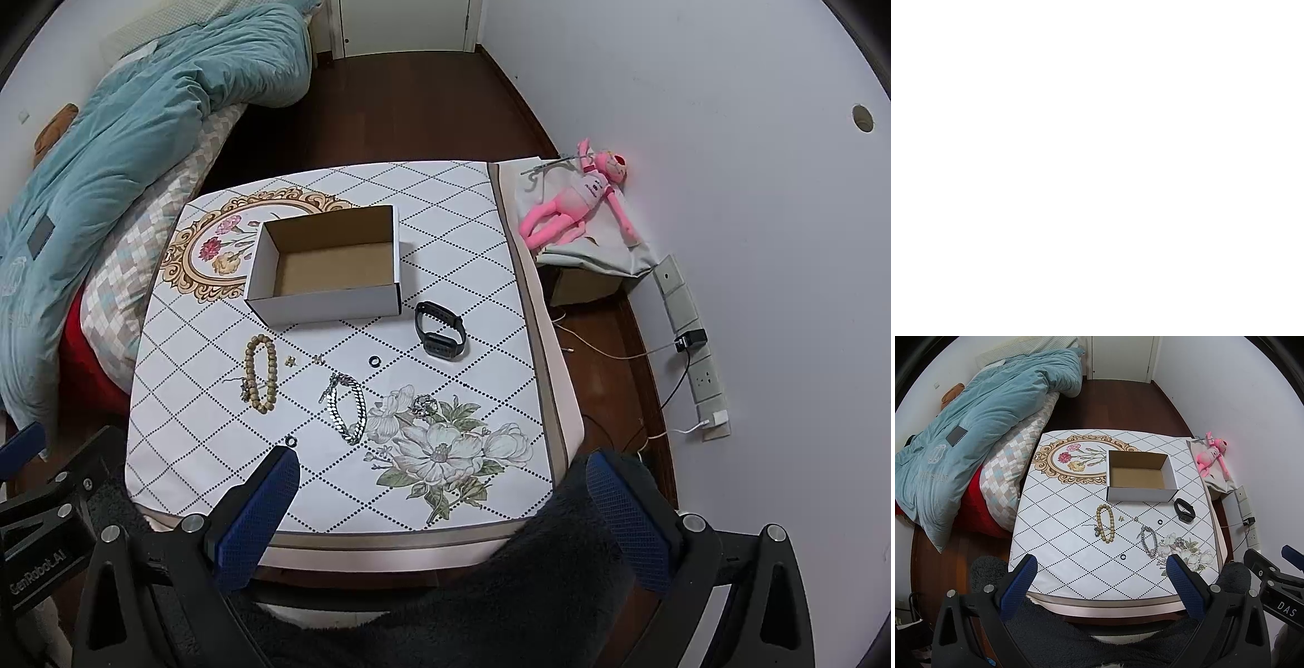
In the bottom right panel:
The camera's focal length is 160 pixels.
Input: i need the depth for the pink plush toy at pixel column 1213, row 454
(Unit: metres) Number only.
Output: 0.734
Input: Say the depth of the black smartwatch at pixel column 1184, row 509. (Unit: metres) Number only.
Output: 0.404
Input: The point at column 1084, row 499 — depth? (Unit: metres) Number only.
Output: 0.411
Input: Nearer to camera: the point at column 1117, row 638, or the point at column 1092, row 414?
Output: point at column 1117, row 638
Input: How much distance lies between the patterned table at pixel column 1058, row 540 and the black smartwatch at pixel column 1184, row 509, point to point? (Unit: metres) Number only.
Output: 0.350
